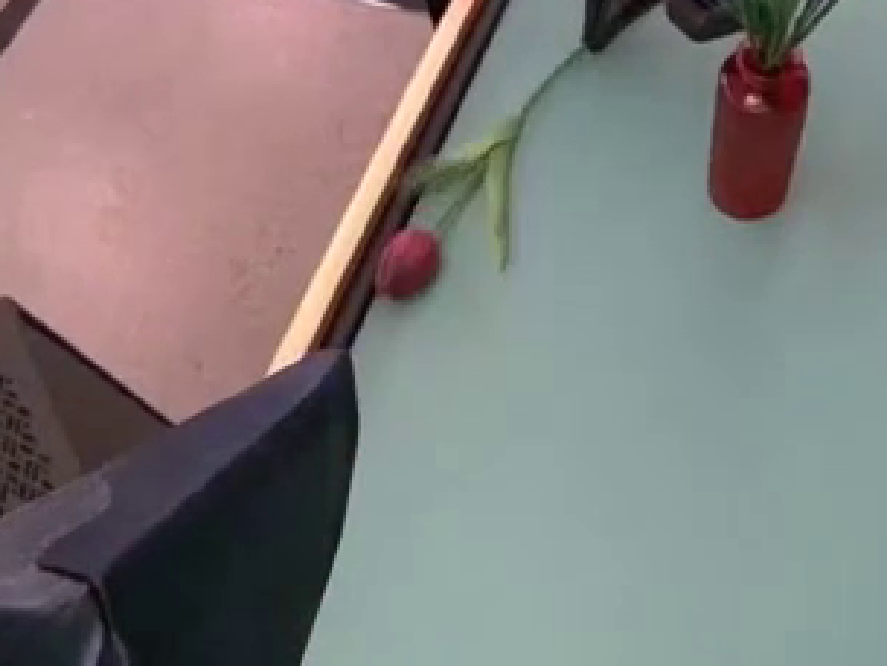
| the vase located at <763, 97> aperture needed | 5.1 cm |
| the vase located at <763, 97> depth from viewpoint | 51.5 cm |
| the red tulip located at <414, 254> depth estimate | 58.3 cm |
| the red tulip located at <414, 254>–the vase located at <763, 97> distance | 22.9 cm |
